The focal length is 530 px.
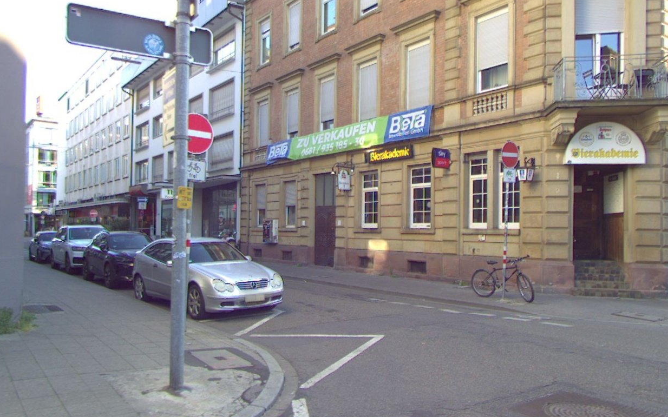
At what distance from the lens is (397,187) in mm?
18178

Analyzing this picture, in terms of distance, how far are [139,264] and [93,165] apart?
4426cm

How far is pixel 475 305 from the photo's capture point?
462 inches

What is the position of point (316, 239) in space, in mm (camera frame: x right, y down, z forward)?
(-728, 1244, 22075)

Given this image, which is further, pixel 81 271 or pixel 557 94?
pixel 81 271

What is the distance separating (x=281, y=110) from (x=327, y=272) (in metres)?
8.94

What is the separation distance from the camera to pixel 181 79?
16.3ft

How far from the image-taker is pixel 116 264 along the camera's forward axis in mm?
13680

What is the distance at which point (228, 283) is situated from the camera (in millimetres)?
9415

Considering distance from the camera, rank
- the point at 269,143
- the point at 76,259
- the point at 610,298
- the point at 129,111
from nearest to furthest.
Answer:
the point at 610,298 → the point at 76,259 → the point at 269,143 → the point at 129,111

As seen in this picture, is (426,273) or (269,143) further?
(269,143)

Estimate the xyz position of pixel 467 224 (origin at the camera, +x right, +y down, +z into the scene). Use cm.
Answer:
(382, 44, 1581)

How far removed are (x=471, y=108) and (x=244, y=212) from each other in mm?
13718

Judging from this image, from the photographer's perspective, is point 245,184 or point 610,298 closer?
point 610,298

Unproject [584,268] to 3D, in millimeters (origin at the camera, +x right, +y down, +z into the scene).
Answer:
(6351, 1480, 14193)

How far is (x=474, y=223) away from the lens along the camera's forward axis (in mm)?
16068

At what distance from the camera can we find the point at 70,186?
194 ft

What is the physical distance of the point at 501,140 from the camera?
1274 cm

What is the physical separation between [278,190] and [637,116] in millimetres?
14303

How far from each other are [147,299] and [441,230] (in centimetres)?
930

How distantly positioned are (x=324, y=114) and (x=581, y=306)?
13.0m

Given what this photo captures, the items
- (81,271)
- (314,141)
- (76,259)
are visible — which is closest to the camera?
(81,271)

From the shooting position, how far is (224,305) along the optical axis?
369 inches
